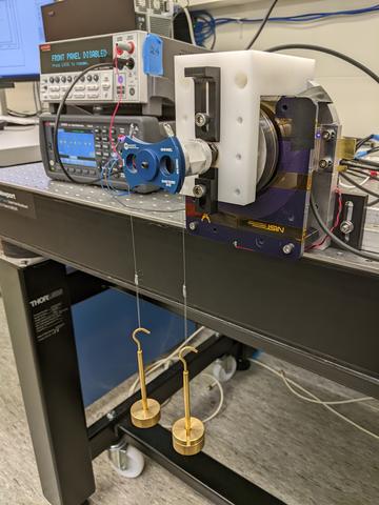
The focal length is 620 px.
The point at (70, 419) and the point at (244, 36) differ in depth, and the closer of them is the point at (70, 419).
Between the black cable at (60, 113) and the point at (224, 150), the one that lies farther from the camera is the black cable at (60, 113).
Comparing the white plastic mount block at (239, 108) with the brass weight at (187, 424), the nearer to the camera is the white plastic mount block.
